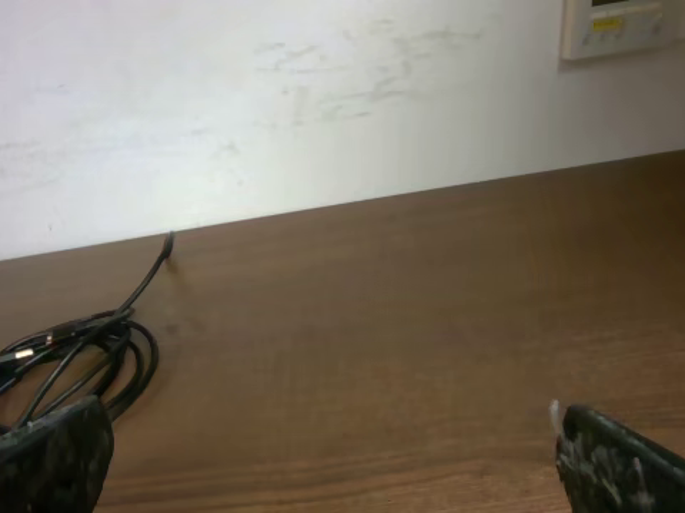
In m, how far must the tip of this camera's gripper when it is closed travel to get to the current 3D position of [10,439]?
0.056

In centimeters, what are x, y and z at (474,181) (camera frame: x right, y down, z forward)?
(17.9, -10.2, 63.1)

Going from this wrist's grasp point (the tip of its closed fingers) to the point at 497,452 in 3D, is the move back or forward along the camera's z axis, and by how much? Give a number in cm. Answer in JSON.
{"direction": "forward", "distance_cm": 18.1}

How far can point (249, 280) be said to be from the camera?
486 mm

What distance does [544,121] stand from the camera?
60.0 cm

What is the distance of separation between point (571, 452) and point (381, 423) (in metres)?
0.226

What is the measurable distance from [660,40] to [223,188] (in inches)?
22.25

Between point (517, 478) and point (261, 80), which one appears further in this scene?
point (261, 80)

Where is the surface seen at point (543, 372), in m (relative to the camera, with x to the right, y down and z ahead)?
(0.140, 0.081, 0.323)

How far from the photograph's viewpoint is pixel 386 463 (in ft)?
0.915

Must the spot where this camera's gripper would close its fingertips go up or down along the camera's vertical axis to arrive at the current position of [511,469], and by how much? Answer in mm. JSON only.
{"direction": "down", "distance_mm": 88}

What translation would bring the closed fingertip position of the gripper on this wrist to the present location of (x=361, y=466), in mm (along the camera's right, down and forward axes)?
(13, 92, 184)

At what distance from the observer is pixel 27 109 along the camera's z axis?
1.775 feet

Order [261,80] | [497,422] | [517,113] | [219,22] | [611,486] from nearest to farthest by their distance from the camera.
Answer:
[611,486]
[497,422]
[219,22]
[261,80]
[517,113]

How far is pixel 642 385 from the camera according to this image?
11.91 inches

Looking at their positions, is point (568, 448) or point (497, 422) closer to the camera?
point (568, 448)

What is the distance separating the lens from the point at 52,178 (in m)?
0.583

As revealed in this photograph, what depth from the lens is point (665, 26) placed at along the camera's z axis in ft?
1.783

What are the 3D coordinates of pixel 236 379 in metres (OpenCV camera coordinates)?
(-0.083, 0.096, 0.359)

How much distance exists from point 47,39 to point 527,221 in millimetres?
572

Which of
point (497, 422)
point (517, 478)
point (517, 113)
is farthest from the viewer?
point (517, 113)

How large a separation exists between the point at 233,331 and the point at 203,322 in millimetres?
38

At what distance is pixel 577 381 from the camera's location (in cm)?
31.3

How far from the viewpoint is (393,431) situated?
0.299 m

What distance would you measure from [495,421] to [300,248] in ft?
0.984

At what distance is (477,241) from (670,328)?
19.3 cm

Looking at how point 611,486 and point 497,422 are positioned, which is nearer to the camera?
point 611,486
